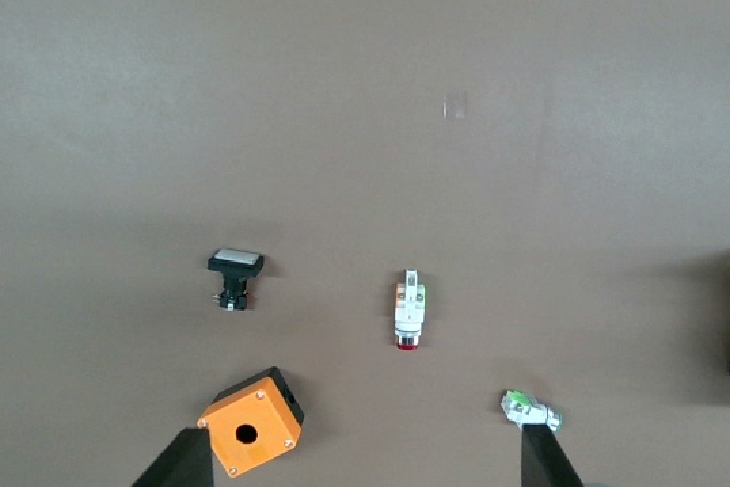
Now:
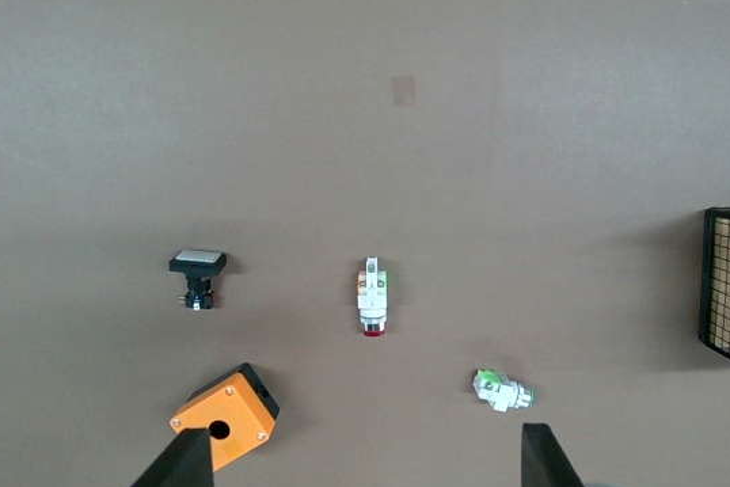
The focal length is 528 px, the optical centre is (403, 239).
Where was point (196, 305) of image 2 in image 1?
[230, 306]
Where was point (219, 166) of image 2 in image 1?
[265, 167]
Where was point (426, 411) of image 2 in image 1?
[452, 428]
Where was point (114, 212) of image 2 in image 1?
[155, 206]
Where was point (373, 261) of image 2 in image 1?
[413, 274]
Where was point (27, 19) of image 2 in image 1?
[86, 7]
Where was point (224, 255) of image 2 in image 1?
[262, 257]
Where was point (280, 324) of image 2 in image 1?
[312, 331]
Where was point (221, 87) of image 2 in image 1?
[274, 88]
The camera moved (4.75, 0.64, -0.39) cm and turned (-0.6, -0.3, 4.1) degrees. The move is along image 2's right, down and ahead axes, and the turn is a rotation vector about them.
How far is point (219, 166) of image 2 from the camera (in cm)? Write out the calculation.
In image 1: (265, 167)
Lens distortion: small
With the camera's turn undone = (265, 167) rotated by (0.6, 0.3, -4.1) degrees = (263, 171)
Shift in x = 263 − 219 = 44 px
Pixels from centre = 263 − 403 = -140 px
Depth = (focal length × move right − pixels from centre × move ahead) / shift = (528 × 4.75 − (-140) × (-0.39)) / 44 = (2508 − 54.6) / 44 = 2453.4 / 44 = 55.8 cm
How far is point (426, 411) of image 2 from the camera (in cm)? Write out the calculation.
In image 1: (452, 428)
Lens distortion: small
With the camera's turn undone = (452, 428) rotated by (0.6, 0.3, -4.1) degrees = (468, 418)
Shift in x = 468 − 426 = 42 px
Pixels from centre = 468 − 403 = 65 px
Depth = (focal length × move right − pixels from centre × move ahead) / shift = (528 × 4.75 − 65 × (-0.39)) / 42 = (2508 − (-25.35)) / 42 = 2533.35 / 42 = 60.3 cm
